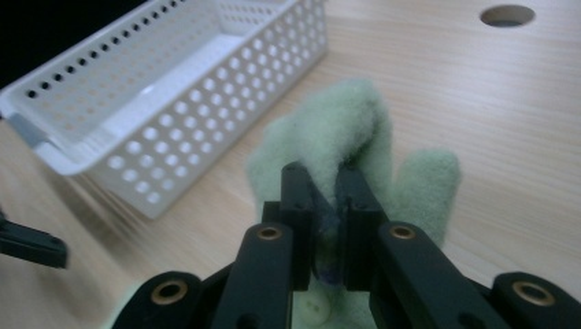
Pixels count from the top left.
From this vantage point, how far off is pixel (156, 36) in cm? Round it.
39 cm
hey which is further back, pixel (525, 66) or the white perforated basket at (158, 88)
The white perforated basket at (158, 88)
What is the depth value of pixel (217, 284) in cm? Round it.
6 cm
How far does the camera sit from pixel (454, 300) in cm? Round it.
5 cm
